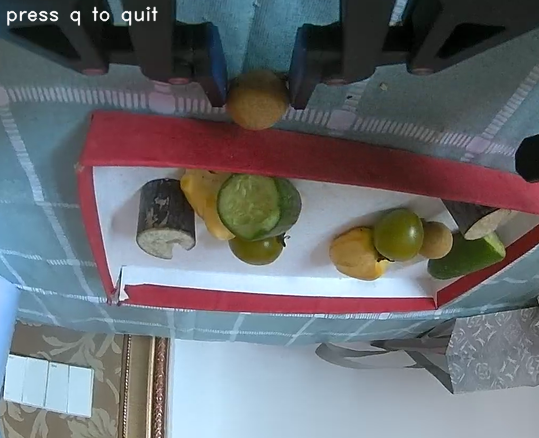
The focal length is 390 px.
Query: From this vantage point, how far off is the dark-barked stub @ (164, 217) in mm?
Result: The range from the camera to the dark-barked stub @ (164, 217) is 212 mm.
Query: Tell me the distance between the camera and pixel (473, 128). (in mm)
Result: Pixel (473, 128) is at a depth of 199 mm.
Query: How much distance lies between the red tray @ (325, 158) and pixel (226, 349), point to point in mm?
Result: As the crow flies, the red tray @ (325, 158) to pixel (226, 349) is 656 mm.
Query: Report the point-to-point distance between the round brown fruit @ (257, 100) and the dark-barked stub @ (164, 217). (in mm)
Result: Going straight from the round brown fruit @ (257, 100) to the dark-barked stub @ (164, 217) covers 101 mm.
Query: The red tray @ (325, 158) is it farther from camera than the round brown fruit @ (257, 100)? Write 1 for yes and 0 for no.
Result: 1
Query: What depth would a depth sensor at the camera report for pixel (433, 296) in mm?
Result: From the look of it, pixel (433, 296) is 386 mm from the camera.
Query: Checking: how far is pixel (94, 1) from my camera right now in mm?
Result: The camera is separated from pixel (94, 1) by 68 mm.
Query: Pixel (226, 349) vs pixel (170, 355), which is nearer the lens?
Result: Of pixel (226, 349) and pixel (170, 355), the shallower in depth is pixel (170, 355).
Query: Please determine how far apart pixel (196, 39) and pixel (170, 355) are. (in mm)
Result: Measured point to point, pixel (196, 39) and pixel (170, 355) are 660 mm apart.
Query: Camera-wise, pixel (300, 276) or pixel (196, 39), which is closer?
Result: Checking pixel (300, 276) against pixel (196, 39), the one with less depth is pixel (196, 39).
